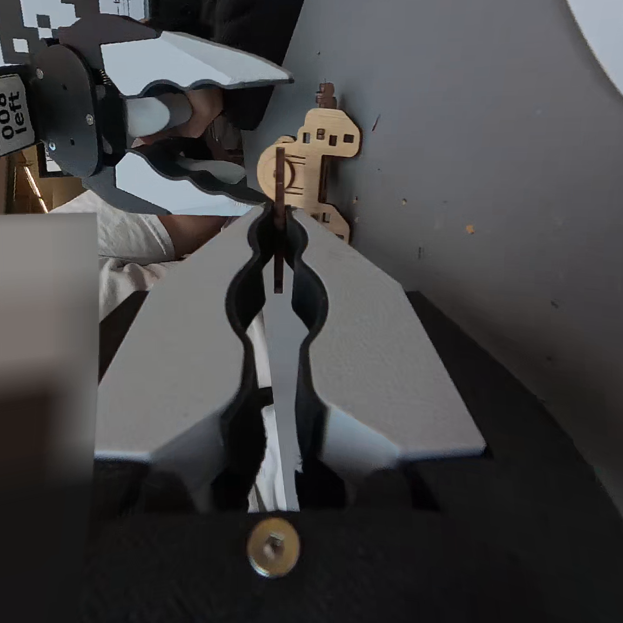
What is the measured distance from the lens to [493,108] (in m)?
0.106

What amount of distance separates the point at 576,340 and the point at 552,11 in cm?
7.0

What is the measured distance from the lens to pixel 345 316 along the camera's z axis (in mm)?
90

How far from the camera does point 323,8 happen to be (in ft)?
0.598

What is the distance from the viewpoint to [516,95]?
0.099 m

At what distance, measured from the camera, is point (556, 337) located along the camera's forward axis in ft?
0.333

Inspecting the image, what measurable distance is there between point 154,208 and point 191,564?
0.208 metres

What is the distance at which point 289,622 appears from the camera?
1.97 inches

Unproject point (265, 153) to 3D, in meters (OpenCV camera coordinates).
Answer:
(-0.021, -0.071, 0.182)

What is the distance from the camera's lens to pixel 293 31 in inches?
8.52

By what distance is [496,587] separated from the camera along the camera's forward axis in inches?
2.12

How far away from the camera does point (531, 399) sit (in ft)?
0.255

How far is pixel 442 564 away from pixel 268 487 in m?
0.349

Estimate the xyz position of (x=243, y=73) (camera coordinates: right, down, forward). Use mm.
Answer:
(-30, -104, 173)

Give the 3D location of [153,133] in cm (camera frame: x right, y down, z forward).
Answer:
(-9.6, -10.8, 24.0)
